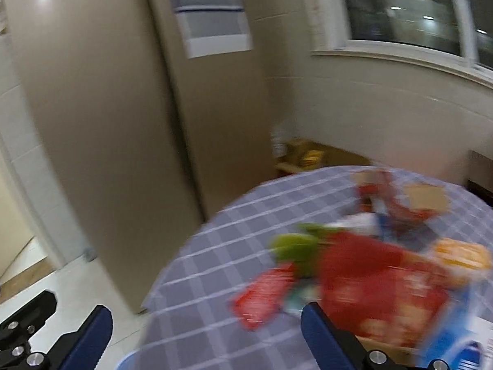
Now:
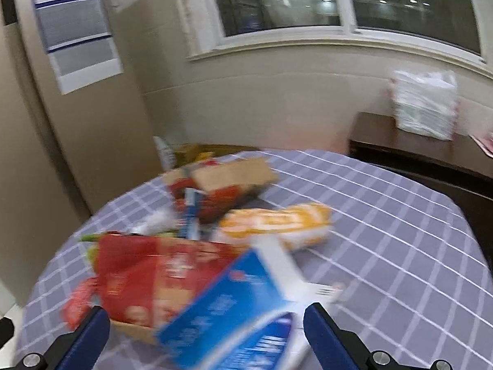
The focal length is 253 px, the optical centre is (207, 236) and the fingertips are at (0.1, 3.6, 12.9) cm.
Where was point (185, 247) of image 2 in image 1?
[424, 266]
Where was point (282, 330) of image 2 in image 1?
[473, 356]
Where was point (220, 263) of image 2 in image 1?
[443, 288]
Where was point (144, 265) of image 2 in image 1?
[382, 276]
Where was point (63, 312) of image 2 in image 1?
[233, 304]
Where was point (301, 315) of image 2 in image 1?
[486, 346]
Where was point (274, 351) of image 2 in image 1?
out of view
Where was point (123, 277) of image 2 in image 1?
[356, 284]
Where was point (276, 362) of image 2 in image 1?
out of view
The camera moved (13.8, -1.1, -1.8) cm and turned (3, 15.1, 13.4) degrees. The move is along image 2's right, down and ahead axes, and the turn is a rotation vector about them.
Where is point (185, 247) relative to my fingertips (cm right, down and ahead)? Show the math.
Same point in image 1: (424, 266)
Lens distortion: too large to triangulate
Depth by eye ≈ 18.8 cm
Right of the camera = (x − centre x) × depth / focal length = (185 − 207) × 18.8 / 253 = -1.6 cm
Down from the camera = (y − centre y) × depth / focal length = (247 − 236) × 18.8 / 253 = 0.8 cm
From the fingertips = (right, down, depth) − fingertips = (-1.6, 0.8, 18.8) − (0.1, 3.6, 12.9) = (-1.7, -2.8, 5.9) cm
Between the fingers? no
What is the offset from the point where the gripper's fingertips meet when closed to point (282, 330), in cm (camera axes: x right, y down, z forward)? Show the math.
Same point in image 1: (473, 356)
Lens distortion: too large to triangulate
Depth by eye ≈ 15.2 cm
Right of the camera ≈ 4.9 cm
Down from the camera ≈ 6.2 cm
From the fingertips = (right, down, depth) − fingertips = (4.9, 6.2, 15.2) − (0.1, 3.6, 12.9) = (4.8, 2.6, 2.3) cm
Between the fingers? no
